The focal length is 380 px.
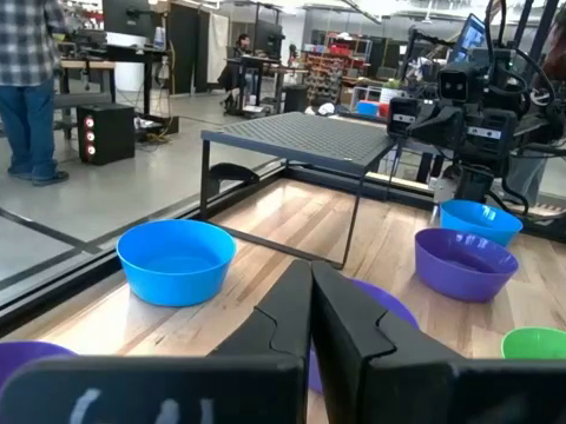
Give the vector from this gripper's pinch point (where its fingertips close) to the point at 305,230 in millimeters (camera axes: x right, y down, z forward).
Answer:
(24, 6, 440)

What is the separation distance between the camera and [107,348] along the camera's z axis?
30.2cm

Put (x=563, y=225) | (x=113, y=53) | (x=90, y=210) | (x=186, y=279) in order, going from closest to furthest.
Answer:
(x=186, y=279), (x=563, y=225), (x=90, y=210), (x=113, y=53)

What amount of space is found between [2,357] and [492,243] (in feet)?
1.669

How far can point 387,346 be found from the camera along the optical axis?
2.40 inches

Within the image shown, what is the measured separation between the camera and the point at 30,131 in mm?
2205

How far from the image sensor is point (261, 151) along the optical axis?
453 millimetres

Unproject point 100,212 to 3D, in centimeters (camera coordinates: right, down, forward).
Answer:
(-104.4, 0.4, 217.4)

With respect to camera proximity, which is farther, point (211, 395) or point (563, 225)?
point (563, 225)

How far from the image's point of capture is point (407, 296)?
42.6 centimetres

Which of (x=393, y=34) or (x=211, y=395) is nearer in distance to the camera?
(x=211, y=395)

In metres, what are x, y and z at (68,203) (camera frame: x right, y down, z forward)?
(-1.261, -0.052, 2.231)

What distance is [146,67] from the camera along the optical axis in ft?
10.730

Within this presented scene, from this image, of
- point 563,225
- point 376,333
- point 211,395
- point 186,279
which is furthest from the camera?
point 563,225

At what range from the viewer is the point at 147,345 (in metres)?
0.310

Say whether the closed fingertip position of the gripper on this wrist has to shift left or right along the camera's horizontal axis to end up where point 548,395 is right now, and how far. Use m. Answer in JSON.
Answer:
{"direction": "right", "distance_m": 0.016}

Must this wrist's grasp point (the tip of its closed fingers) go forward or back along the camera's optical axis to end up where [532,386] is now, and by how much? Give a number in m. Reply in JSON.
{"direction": "back", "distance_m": 0.074}

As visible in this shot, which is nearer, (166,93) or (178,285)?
(178,285)

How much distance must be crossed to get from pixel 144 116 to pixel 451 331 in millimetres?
3464

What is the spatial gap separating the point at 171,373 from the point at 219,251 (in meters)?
0.388

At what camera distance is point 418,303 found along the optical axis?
1.365 feet

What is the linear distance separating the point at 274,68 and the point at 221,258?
3.690 metres

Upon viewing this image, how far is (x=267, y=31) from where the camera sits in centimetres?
386.0

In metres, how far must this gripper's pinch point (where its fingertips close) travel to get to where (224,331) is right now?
0.251

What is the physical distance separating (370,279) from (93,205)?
7.135 feet

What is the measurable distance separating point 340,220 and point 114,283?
342 millimetres

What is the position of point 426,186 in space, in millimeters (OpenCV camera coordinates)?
(283, -50, 759)
